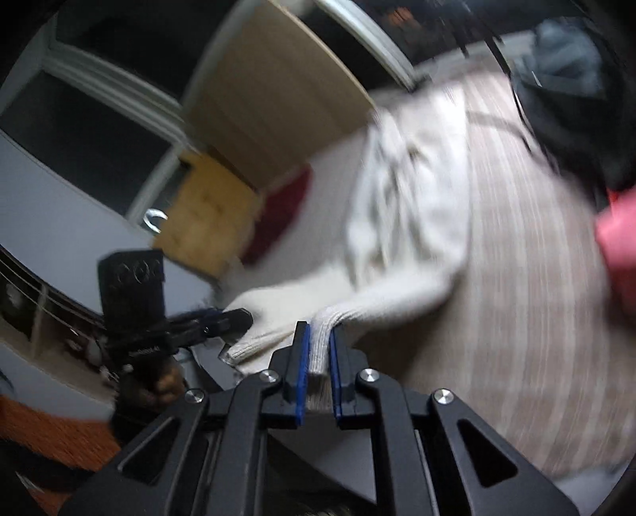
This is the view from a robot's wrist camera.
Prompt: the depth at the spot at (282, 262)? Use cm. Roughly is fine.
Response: From the lens, the spot at (282, 262) is about 46 cm away.

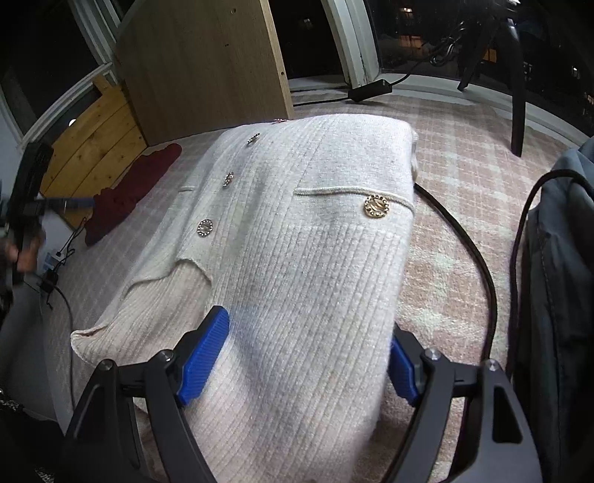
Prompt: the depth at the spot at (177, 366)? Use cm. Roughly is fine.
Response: From the lens, the spot at (177, 366) is about 7 cm away.

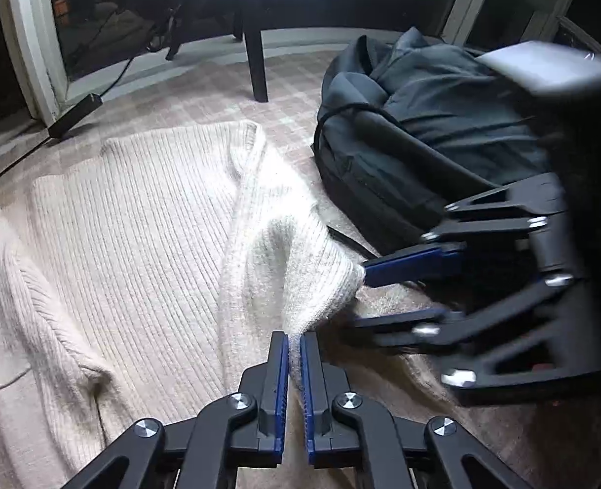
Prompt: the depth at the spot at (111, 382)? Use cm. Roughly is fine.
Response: From the lens, the spot at (111, 382) is about 13 cm away.

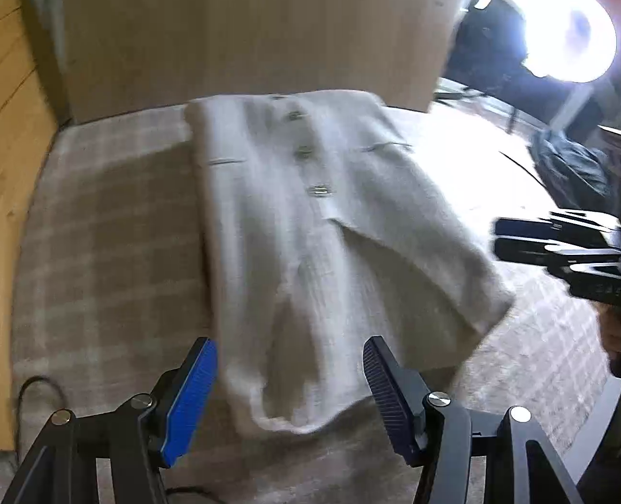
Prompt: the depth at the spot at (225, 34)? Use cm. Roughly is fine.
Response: From the lens, the spot at (225, 34) is about 27 cm away.

